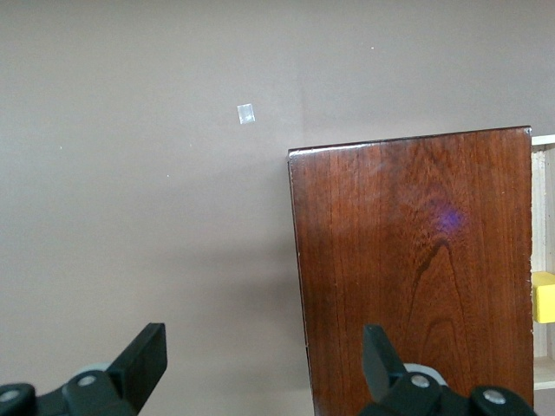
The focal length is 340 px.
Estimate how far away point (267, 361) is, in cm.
60.4
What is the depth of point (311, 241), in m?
0.36
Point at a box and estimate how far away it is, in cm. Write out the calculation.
Position in the image: (411, 260)
Edges: (300, 278), (530, 264)
Span in pixels = sqrt((530 - 300)^2 + (278 - 264)^2) = 230 px
True span ≈ 25.5 cm
Distance = focal length * true span / span in pixels = 340 * 25.5 / 230 = 37.7 cm
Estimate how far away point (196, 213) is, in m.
0.57
